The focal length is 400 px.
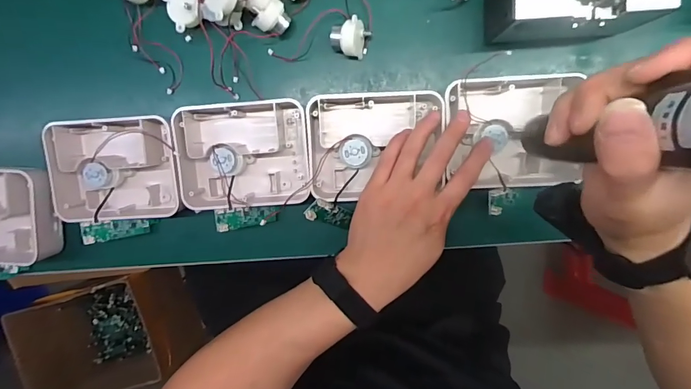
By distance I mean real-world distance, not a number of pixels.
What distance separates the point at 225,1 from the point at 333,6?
0.10m

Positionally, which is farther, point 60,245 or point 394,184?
point 60,245

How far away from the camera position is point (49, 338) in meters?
1.01

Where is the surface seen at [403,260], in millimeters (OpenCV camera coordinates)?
(49, 56, 333)

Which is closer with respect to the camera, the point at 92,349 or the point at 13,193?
the point at 13,193

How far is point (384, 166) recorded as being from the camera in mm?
352

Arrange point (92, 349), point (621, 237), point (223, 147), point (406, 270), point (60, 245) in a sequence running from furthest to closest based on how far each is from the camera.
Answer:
point (92, 349)
point (60, 245)
point (223, 147)
point (406, 270)
point (621, 237)

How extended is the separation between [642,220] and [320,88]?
0.981ft

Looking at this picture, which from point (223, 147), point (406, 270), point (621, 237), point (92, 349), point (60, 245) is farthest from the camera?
point (92, 349)

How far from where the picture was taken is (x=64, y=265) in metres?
0.46

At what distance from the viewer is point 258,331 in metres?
0.34

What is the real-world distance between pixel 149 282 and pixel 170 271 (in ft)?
0.16

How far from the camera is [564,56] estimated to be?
38.1cm

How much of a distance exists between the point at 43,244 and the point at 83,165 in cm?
10.9

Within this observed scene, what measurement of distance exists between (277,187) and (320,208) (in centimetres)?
6.2

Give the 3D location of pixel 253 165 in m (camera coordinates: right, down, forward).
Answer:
(-0.096, -0.030, 0.414)

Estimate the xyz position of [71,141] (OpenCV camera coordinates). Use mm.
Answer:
(-281, -54, 406)

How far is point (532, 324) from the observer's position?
0.97 metres

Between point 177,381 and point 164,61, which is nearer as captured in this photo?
point 177,381

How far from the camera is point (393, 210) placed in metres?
0.34

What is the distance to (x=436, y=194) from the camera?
0.34m

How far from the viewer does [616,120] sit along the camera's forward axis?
0.538 feet

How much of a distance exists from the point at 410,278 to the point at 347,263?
0.184 feet
